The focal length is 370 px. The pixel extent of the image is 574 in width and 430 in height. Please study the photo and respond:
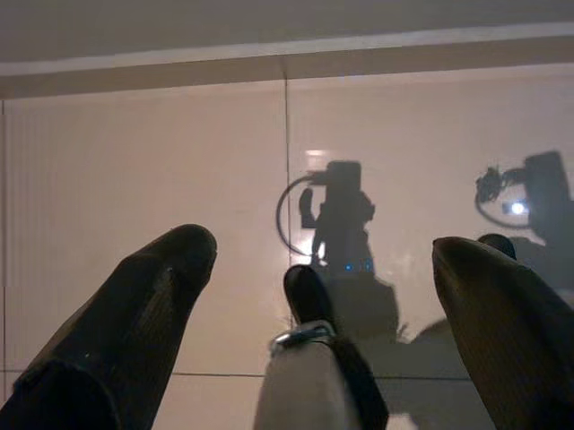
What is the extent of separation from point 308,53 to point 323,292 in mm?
401

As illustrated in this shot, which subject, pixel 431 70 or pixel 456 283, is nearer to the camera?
pixel 456 283

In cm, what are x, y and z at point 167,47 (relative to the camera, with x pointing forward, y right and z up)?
(58.3, -19.4, 26.7)

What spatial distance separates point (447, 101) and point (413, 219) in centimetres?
21.6

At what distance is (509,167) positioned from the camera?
633mm

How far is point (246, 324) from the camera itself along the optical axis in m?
0.690

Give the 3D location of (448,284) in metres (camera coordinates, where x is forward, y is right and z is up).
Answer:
(0.095, 0.042, -0.018)

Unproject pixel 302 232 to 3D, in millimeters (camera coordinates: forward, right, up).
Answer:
(679, 25, -32)

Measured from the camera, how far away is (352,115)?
0.663 m

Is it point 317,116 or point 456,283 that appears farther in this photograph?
point 317,116

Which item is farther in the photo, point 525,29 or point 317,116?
point 317,116

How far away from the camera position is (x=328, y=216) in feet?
2.208

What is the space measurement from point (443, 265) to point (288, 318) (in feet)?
2.003

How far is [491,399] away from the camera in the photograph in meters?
0.078

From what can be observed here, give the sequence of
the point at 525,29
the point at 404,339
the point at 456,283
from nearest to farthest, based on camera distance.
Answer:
the point at 456,283 < the point at 525,29 < the point at 404,339

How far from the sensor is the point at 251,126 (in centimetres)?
68.6

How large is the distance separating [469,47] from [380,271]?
394mm

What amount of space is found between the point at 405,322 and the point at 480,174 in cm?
29.4

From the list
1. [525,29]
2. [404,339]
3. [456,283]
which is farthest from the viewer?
[404,339]

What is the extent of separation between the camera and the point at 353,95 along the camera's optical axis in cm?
66.2

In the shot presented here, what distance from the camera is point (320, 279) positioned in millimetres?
671

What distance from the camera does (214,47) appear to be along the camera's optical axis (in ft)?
1.908

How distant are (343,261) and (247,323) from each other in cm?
21.7
